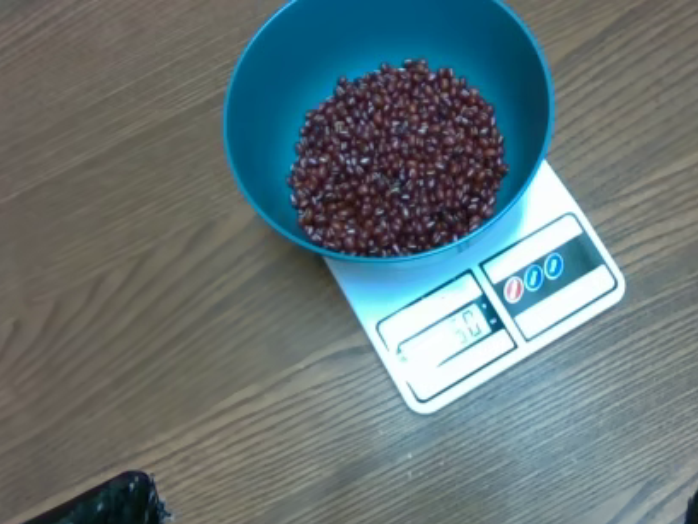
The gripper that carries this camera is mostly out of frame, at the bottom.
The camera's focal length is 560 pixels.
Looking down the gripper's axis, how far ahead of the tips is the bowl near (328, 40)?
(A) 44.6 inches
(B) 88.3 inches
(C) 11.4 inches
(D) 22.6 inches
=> C
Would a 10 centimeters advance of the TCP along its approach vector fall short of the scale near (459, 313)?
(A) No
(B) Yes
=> B
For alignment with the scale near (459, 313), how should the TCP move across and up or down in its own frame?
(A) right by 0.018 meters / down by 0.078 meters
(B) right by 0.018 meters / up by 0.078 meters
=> A
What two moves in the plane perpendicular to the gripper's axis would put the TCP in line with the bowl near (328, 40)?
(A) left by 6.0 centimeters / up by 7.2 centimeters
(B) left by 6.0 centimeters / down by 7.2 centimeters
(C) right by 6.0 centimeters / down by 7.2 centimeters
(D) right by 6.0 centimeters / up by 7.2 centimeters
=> A
